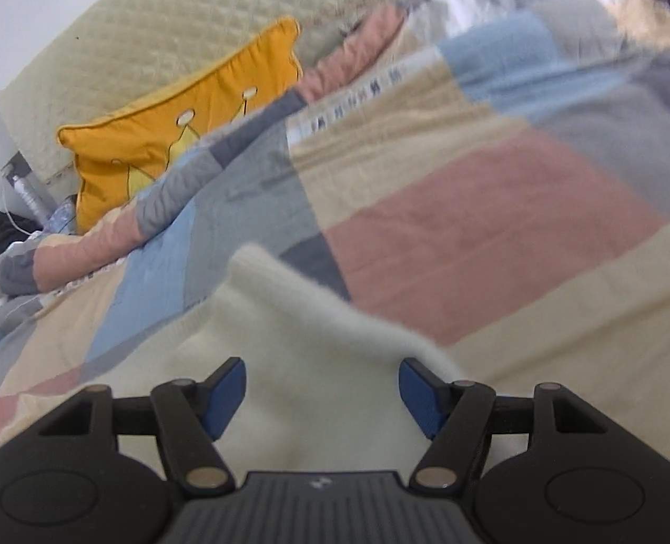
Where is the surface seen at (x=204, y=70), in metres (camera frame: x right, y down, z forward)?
(-0.301, -0.469, 0.785)

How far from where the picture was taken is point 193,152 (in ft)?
1.975

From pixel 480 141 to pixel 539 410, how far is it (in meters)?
0.351

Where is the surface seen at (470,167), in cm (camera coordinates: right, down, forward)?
(12.7, -9.7, 34.2)

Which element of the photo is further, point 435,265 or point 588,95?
point 588,95

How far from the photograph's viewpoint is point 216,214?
507 mm

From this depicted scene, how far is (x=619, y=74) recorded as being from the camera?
34.3cm

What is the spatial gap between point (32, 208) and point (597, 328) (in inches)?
56.94

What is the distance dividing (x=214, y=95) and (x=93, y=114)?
0.423m

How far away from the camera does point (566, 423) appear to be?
73 mm

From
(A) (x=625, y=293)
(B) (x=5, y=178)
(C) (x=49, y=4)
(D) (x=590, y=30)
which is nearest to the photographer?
(A) (x=625, y=293)

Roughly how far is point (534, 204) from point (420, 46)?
0.405 meters

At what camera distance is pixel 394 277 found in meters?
0.288

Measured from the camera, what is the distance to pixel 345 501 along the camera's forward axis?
0.050 meters

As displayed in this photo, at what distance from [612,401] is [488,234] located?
159 mm

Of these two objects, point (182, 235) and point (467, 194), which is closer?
point (467, 194)

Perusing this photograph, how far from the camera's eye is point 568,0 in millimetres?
429

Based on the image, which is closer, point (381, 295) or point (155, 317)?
point (381, 295)

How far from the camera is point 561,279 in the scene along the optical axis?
0.216m

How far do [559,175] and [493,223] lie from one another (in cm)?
8.2

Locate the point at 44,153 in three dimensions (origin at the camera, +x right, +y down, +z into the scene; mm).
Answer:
(-870, -360, 895)

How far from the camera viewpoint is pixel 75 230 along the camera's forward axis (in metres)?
0.791

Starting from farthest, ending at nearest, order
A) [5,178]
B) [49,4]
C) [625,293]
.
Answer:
[5,178]
[49,4]
[625,293]
